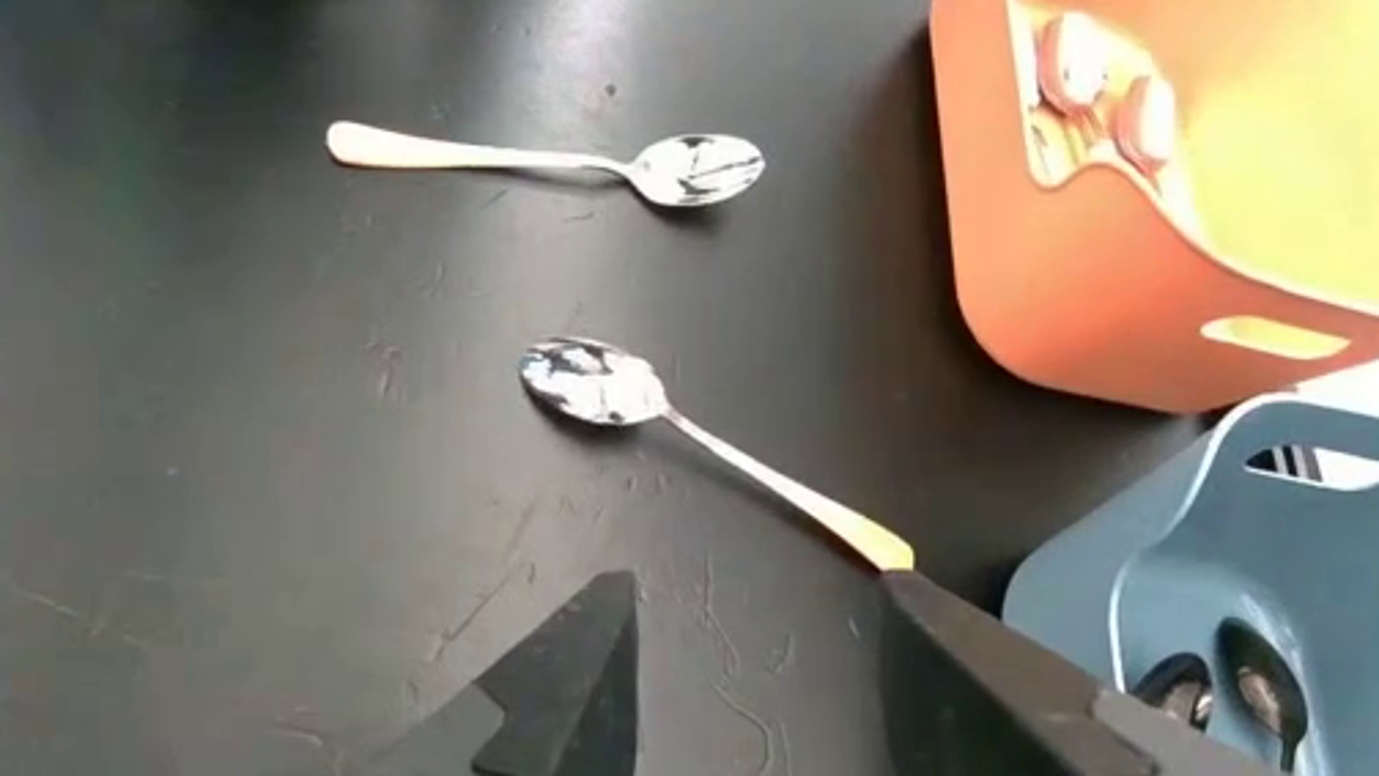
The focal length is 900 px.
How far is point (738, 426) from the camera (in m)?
0.346
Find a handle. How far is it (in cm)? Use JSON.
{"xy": [853, 527], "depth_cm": 33.9}
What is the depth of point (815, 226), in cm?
39.4
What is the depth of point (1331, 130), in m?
0.416
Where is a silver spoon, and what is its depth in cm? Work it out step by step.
Pixel: (689, 171)
Edges: (334, 158), (759, 173)
Size in pixels = √((759 − 334)² + (173 − 158)²) = 425 px
Actual size ≈ 16.5 cm
Distance from the camera = focal length × actual size / size in pixels = 900 × 16.5 / 425 = 34.9 cm
